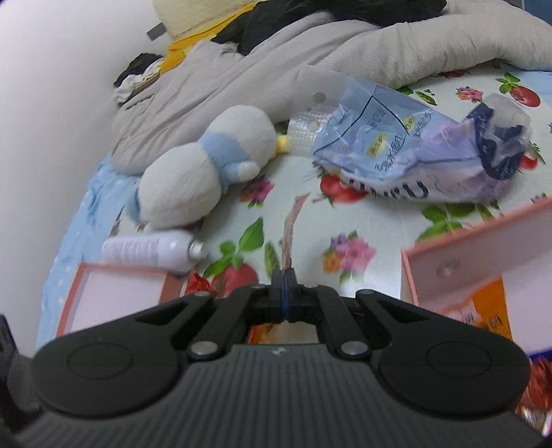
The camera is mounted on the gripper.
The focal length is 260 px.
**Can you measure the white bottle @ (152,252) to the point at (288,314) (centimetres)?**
approx. 29.6 centimetres

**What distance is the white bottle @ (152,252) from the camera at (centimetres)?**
approx. 32.7 centimetres

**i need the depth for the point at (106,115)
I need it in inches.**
approx. 53.4 inches

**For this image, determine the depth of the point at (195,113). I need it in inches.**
approx. 18.5 inches

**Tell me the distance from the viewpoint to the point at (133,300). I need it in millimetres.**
approx. 352 millimetres

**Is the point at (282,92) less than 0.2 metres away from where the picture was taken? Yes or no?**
no

